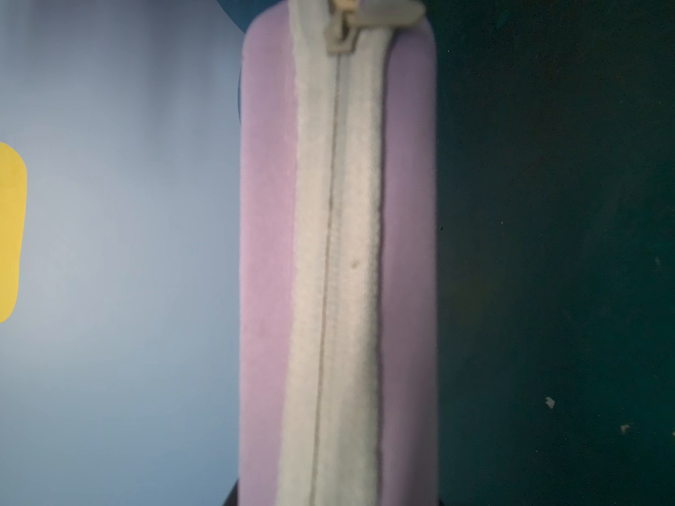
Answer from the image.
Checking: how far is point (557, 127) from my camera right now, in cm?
21.7 cm, roughly.
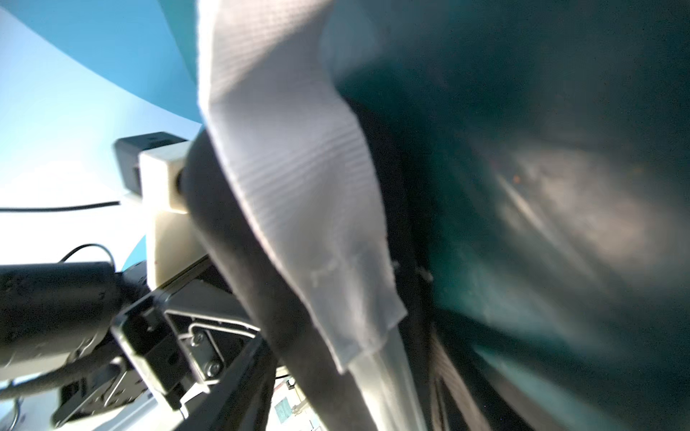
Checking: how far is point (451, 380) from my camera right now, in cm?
7.5 cm, roughly.
